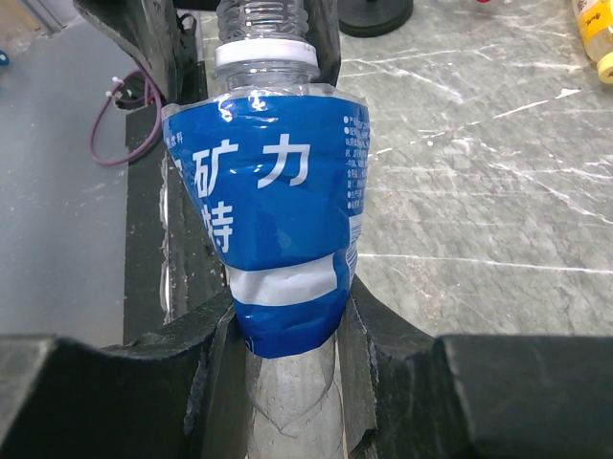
Query: how wide the label near (273, 166) is?
Options: 1 cm | 3 cm | 4 cm | 2 cm
Result: 4 cm
Query: How far is the yellow bottle near (595, 35) from the label near (273, 166)?
Options: 22 cm | 48 cm
Result: 48 cm
Query: Tell me the distance from the camera to the white cap.
Options: 10 cm | 5 cm
Result: 10 cm
Query: From the camera, how far is the yellow bottle?
Options: 40 cm | 24 cm
Result: 40 cm
